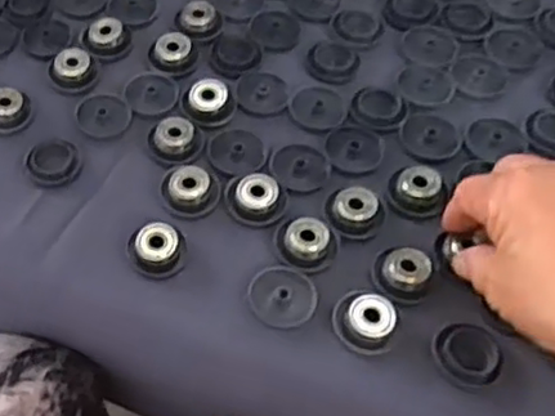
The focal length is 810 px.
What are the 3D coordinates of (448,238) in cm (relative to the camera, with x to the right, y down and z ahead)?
(8.5, 1.6, 45.3)

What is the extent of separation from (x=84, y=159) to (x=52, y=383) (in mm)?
132

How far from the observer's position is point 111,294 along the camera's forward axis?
437mm

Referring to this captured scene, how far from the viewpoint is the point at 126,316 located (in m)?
0.44

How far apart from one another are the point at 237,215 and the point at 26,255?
0.393ft

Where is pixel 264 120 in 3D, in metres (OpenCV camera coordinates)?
(-0.010, -0.052, 0.491)

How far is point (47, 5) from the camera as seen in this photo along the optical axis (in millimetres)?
532

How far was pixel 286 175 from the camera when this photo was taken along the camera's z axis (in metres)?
0.47

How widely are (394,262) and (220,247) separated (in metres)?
0.09

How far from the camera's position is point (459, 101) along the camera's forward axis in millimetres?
520

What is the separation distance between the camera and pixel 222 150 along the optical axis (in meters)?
0.47

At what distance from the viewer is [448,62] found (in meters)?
0.54

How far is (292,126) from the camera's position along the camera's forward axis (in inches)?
19.35

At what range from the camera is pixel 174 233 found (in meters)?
0.43

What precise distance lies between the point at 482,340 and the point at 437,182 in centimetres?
9.0

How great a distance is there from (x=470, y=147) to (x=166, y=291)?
0.19m

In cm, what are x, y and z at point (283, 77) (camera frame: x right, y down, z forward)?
(0.1, -7.9, 50.9)
